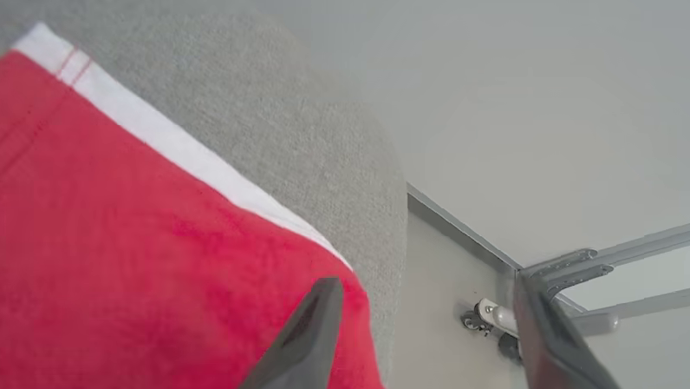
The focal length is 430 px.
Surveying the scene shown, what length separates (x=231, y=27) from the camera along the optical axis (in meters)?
0.246

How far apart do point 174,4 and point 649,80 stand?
0.524 m

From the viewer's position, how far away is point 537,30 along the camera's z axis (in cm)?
47.3

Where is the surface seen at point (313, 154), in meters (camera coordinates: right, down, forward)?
(-0.017, -0.022, 0.247)

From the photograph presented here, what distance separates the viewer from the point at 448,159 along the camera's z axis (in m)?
0.683

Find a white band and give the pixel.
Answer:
[153, 129]

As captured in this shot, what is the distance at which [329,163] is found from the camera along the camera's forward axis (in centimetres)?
25.6

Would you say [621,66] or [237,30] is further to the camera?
[621,66]

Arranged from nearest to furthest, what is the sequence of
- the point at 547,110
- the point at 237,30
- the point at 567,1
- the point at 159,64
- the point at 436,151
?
1. the point at 159,64
2. the point at 237,30
3. the point at 567,1
4. the point at 547,110
5. the point at 436,151

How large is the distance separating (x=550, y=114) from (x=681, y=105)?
0.167m

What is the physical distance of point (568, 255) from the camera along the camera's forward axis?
777 millimetres

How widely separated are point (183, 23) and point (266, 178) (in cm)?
8.4

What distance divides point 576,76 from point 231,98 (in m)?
0.457

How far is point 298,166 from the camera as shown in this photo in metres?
0.236

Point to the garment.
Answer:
(68,294)

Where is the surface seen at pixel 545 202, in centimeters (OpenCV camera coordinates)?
(35.0, 1.4, 70.8)

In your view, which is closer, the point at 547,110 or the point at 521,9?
the point at 521,9

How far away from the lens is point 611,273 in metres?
0.677

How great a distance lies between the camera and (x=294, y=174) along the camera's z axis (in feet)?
0.760
